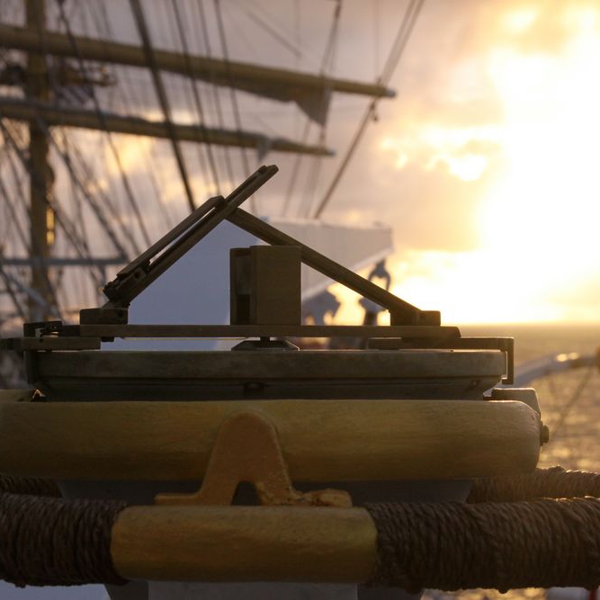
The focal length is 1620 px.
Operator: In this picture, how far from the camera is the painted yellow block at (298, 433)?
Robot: ~81.0 cm
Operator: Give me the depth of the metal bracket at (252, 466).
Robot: ~80.7 cm
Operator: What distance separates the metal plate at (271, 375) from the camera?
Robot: ~82.4 cm
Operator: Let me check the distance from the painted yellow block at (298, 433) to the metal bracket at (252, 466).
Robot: ~2.8 cm
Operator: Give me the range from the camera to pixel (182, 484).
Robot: ~84.5 cm
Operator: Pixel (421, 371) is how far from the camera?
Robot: ~84.0 cm
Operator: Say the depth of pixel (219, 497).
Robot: ~81.0 cm
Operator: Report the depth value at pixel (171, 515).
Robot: ~78.8 cm
